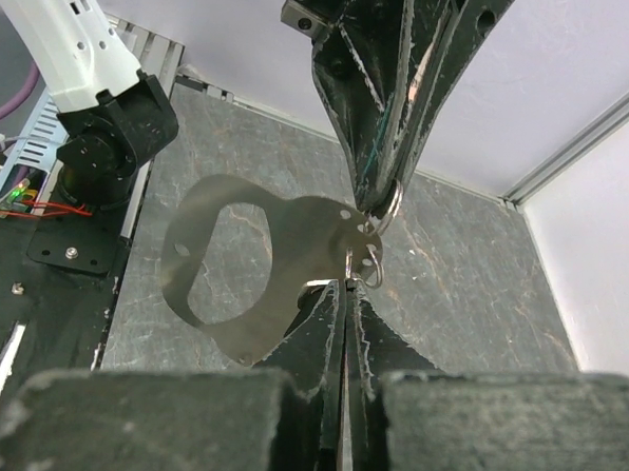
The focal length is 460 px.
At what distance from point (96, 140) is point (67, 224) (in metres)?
0.115

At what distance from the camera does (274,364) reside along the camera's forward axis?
8.2cm

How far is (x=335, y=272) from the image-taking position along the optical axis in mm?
159

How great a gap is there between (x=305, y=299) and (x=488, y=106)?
0.743m

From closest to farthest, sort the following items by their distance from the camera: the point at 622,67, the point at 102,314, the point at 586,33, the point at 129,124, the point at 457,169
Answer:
the point at 129,124 < the point at 102,314 < the point at 586,33 < the point at 622,67 < the point at 457,169

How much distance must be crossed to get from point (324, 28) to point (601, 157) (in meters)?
0.814

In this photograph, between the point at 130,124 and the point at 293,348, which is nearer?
the point at 293,348

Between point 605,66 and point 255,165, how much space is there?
60.1cm

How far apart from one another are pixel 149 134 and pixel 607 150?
0.792 metres

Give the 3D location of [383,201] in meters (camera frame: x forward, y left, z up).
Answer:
(0.163, -0.025, 0.012)

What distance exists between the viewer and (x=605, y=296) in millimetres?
742

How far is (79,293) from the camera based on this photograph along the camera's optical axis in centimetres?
43.9

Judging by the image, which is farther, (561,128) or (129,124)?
(561,128)

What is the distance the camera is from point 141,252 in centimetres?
49.1

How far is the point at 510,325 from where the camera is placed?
698mm

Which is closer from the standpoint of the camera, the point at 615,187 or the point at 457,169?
the point at 615,187

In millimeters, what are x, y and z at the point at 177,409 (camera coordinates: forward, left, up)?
(32, 9, -12)

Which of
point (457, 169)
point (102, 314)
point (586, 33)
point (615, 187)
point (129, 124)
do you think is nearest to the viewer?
point (129, 124)

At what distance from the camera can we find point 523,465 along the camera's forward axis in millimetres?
28

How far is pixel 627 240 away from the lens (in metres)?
0.730

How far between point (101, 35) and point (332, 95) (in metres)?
0.277

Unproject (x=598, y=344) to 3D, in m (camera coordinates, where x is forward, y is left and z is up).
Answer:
(0.733, -0.483, -0.185)

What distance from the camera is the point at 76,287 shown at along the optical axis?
0.441 meters
